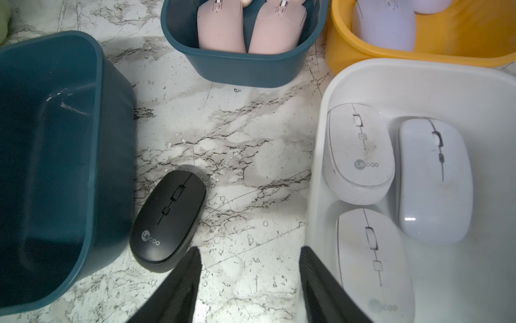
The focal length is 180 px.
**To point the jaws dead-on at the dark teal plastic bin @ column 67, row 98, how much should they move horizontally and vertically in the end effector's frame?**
The alignment correction needed for the dark teal plastic bin @ column 67, row 98 in the end effector's frame is 26.9 centimetres to the left and 4.4 centimetres up.

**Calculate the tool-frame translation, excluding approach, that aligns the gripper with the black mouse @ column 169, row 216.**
To center the black mouse @ column 169, row 216 on the tool axis, the gripper moves 8.4 centimetres to the left and 4.1 centimetres down.

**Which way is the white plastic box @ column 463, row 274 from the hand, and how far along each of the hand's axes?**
I'd say 19.2 centimetres to the right, 7.5 centimetres down and 4.3 centimetres forward.

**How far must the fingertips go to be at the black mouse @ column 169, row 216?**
12.0 centimetres in a straight line.

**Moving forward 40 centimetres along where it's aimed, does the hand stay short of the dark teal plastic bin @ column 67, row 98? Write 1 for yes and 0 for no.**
0

